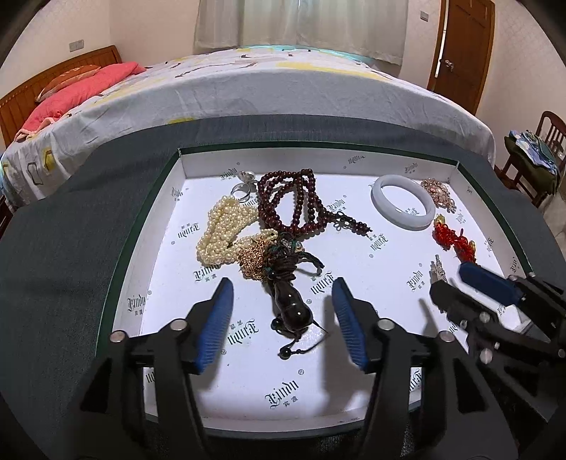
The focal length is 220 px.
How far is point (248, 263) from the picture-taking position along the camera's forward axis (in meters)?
0.139

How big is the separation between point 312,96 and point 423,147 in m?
0.231

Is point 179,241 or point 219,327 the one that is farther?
point 179,241

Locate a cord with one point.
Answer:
(284, 268)

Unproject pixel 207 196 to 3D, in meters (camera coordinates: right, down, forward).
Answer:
(-0.069, -0.029, 0.190)

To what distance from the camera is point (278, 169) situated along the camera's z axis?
208 mm

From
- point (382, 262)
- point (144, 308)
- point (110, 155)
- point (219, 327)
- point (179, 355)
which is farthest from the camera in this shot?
point (110, 155)

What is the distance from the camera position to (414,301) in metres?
0.127

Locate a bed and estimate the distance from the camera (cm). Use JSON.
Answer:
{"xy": [265, 81], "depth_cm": 34.8}

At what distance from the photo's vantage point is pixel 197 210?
0.583 ft

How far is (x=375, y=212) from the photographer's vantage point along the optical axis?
7.19 inches

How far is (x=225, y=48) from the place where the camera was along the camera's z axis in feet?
4.015

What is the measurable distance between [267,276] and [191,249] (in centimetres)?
6.4

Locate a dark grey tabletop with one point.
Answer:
(64, 248)

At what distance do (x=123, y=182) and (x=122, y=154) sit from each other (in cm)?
11.8

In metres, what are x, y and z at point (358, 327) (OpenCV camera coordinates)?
(0.030, 0.040, 0.078)

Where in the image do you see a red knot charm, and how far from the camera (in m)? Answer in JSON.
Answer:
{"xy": [455, 241], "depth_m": 0.153}

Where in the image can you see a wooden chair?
(539, 184)

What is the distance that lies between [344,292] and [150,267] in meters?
0.129

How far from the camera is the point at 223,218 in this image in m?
0.155

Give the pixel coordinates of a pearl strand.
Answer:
(226, 230)

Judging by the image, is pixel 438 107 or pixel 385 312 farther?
pixel 438 107

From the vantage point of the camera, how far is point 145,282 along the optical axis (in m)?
0.125
